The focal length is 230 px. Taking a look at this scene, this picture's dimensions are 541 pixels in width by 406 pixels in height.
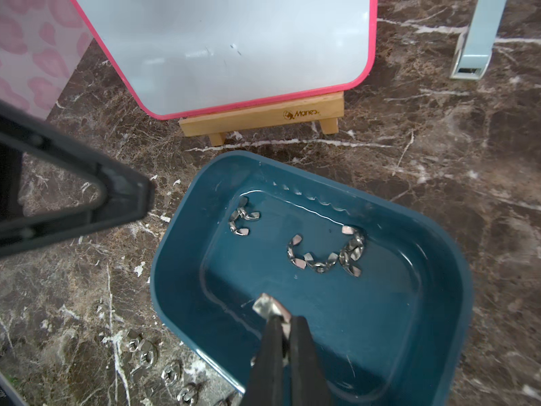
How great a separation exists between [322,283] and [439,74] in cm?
25.4

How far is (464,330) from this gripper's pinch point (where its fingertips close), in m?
0.123

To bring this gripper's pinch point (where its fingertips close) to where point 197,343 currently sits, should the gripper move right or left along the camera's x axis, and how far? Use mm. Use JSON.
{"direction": "left", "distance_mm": 63}

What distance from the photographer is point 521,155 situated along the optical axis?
0.667 feet

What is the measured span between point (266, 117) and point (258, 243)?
130 mm

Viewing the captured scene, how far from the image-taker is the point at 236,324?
9.36 inches

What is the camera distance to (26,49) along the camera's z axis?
49.7 centimetres

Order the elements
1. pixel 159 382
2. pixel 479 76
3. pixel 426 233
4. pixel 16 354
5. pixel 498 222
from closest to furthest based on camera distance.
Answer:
pixel 426 233, pixel 498 222, pixel 479 76, pixel 159 382, pixel 16 354

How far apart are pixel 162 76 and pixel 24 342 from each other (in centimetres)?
40.8

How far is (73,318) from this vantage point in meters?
0.326

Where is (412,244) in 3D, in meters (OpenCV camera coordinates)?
(0.126, 0.034, 0.197)

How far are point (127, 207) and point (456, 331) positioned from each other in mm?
188

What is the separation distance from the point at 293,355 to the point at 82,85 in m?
0.654

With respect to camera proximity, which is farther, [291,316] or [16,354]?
[16,354]

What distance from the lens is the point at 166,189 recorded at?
337mm

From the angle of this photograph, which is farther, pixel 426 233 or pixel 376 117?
pixel 376 117

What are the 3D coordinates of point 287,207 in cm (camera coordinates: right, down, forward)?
(2.1, 0.5, 26.3)

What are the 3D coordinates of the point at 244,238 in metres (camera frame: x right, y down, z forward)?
(-0.030, 0.039, 0.270)

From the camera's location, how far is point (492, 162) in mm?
209

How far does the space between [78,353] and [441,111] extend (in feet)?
1.707

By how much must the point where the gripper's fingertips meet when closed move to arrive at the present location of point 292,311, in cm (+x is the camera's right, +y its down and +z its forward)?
(1.8, 5.1, 13.5)

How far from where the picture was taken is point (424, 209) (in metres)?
0.218

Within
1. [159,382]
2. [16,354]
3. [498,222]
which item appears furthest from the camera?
[16,354]

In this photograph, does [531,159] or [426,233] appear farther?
[531,159]

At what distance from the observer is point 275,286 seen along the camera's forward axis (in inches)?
9.54

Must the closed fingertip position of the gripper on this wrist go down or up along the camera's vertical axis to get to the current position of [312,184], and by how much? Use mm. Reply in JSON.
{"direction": "up", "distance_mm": 66}

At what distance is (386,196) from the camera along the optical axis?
0.233m
